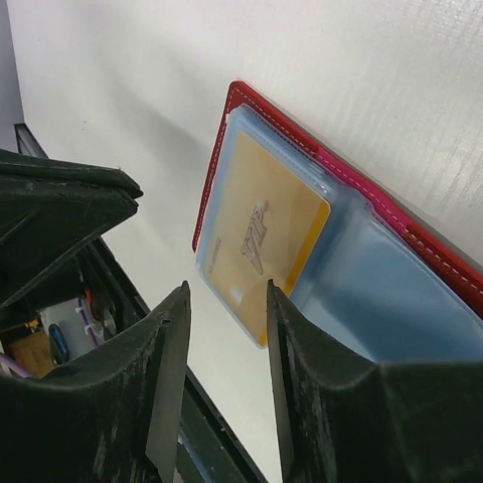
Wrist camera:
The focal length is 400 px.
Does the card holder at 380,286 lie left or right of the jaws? Right.
